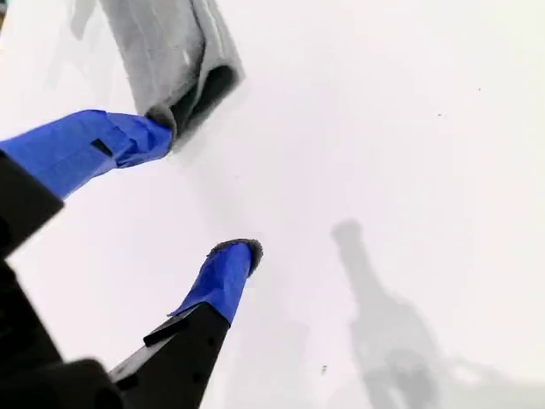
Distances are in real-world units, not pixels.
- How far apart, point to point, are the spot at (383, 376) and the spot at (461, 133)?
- Approximately 4.9 inches.
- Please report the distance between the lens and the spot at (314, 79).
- 9.4 inches, roughly.
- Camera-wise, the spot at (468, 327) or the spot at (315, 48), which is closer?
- It looks like the spot at (468, 327) is nearer.
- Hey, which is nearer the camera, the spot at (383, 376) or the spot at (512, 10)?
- The spot at (512, 10).
